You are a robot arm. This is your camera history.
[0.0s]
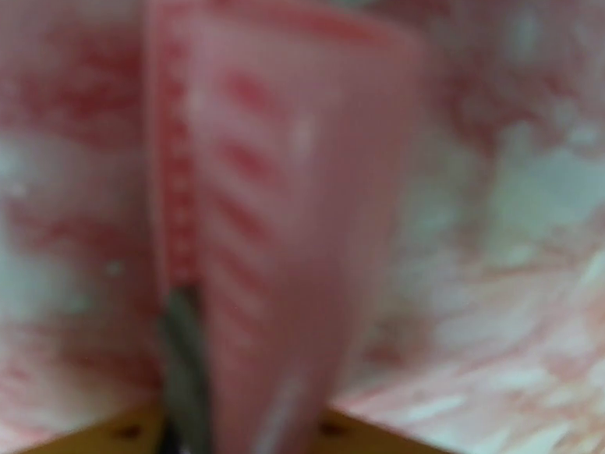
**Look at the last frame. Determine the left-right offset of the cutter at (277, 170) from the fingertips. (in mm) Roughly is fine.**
Right by 3 millimetres.

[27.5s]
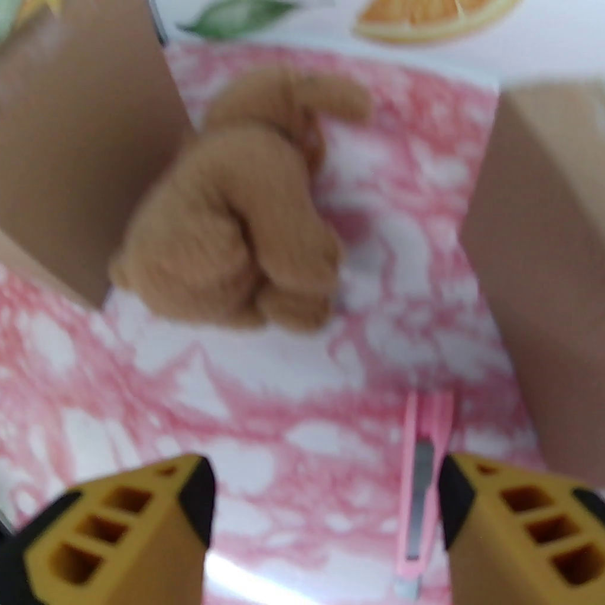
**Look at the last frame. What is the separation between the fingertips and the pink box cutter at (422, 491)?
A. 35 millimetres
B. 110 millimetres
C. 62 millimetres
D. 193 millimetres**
D.

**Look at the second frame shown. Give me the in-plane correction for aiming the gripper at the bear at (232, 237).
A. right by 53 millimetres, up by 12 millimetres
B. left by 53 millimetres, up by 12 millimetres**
B.

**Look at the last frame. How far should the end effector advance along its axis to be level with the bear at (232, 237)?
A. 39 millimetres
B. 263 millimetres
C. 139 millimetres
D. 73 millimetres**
C.

